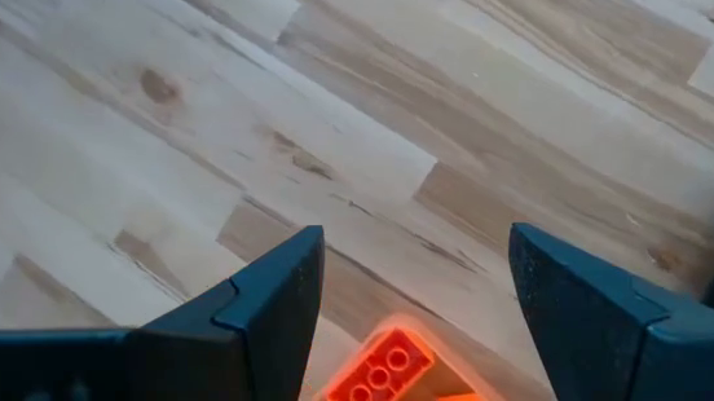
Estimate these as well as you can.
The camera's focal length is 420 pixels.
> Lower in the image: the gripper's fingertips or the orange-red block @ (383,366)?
the orange-red block @ (383,366)
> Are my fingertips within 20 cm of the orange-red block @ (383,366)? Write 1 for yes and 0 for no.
1
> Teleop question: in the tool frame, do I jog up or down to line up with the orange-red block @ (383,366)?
down
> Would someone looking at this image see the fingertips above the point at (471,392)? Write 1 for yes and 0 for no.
1
